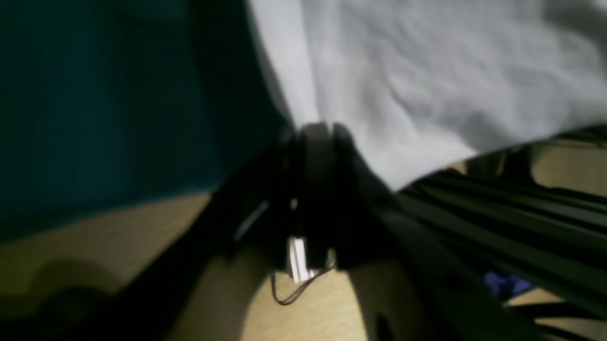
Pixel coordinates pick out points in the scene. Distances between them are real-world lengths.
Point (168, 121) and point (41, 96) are 0.034 m apart.
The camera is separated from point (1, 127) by 0.098 m.
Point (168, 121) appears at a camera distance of 0.115 m.
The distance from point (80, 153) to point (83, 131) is 0.007 m.
